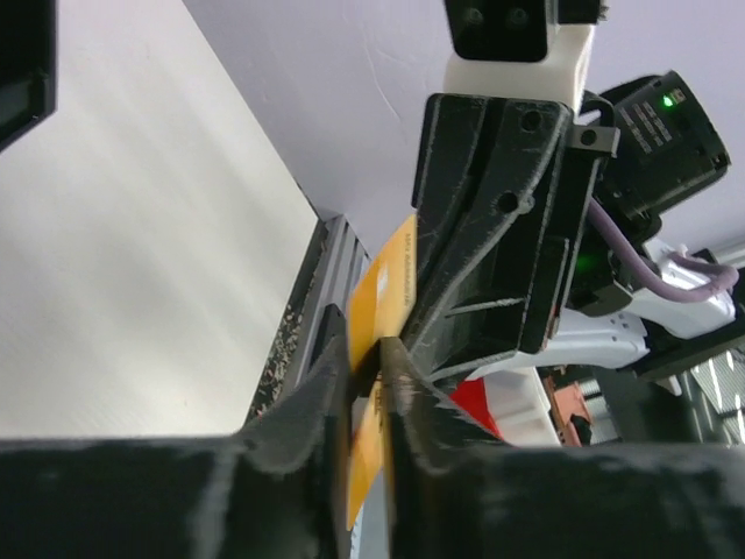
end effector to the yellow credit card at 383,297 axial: 5 millimetres
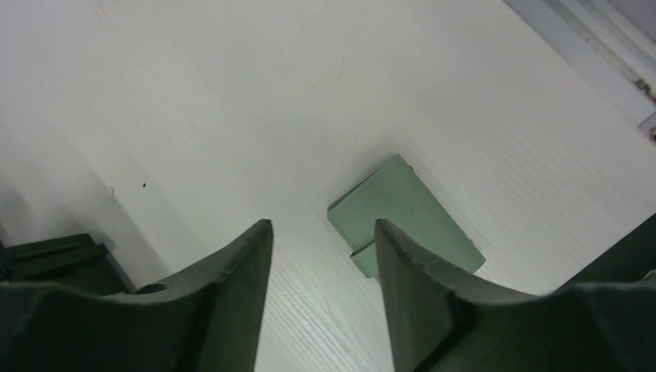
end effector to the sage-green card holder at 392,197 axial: 80 millimetres
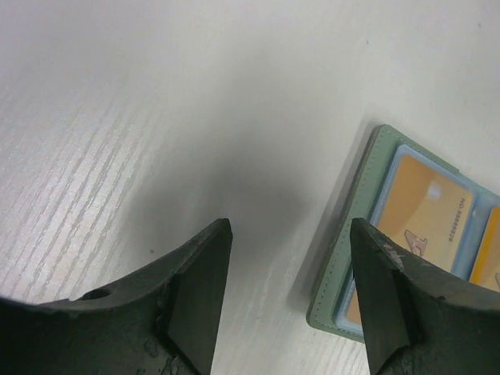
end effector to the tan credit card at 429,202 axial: 24 millimetres
